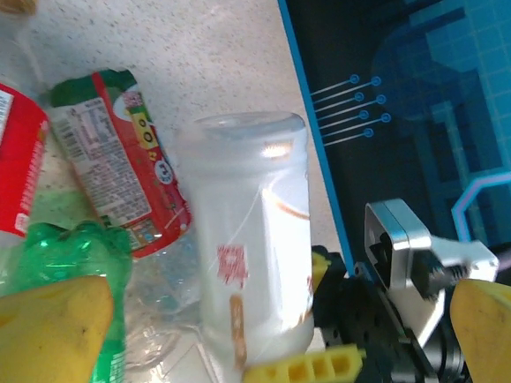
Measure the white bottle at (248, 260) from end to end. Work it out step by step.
True span ≈ 13.2 cm
Edge pixels: (240, 114), (255, 365)
Apparent span = √((255 − 240)² + (365 − 114)²) = 251 px
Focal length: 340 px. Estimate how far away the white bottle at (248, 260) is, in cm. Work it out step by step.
Distance = focal length × true span / apparent span = 340 × 13.2 / 251 = 17.9 cm
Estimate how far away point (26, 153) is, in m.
0.160
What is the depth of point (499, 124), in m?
0.572
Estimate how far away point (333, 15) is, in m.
0.689
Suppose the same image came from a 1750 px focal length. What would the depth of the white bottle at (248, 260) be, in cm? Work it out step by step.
Distance = focal length × true span / apparent span = 1750 × 13.2 / 251 = 92.0 cm
